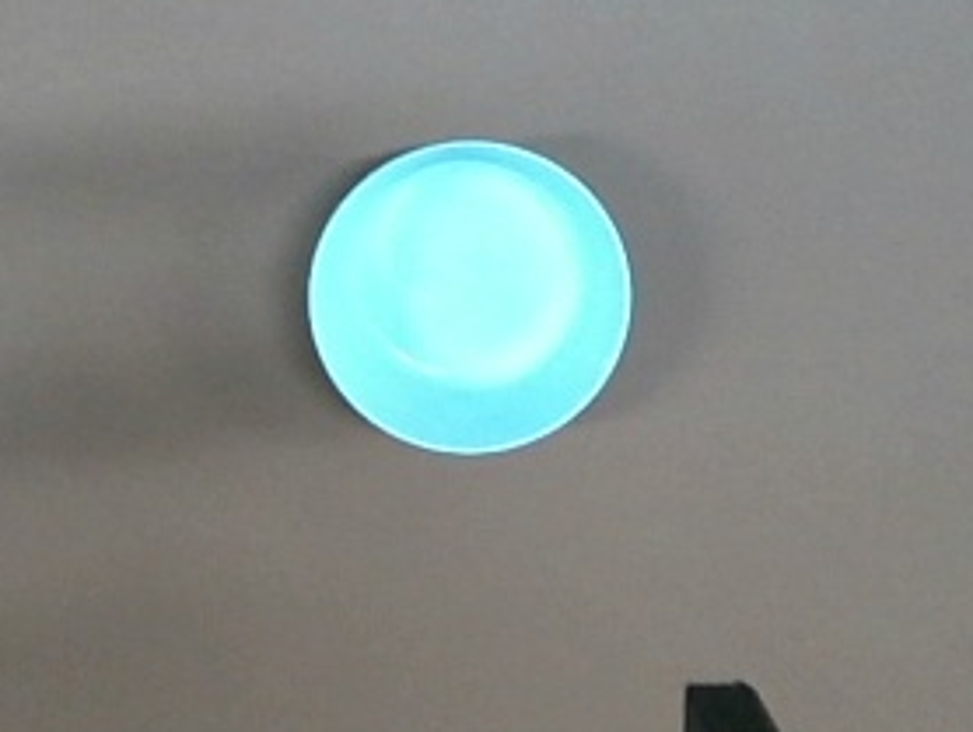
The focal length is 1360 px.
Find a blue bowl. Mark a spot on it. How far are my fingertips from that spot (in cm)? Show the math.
Where the fingertips would meet: pixel (287, 712), depth ≈ 16.4 cm
Blue bowl: pixel (470, 299), depth ≈ 54.9 cm
Ahead = object depth - fingertip depth = 54.9 - 16.4 = 38.5 cm
Right of the fingertips ≈ 4.9 cm
Down from the fingertips ≈ -2.7 cm
Straight-line distance = √(ahead² + right² + down²) = √(38.5² + 4.9² + (-2.7)²) = 38.9 cm
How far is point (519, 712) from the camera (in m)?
0.583
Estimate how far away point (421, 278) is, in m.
0.549
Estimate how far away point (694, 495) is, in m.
0.562
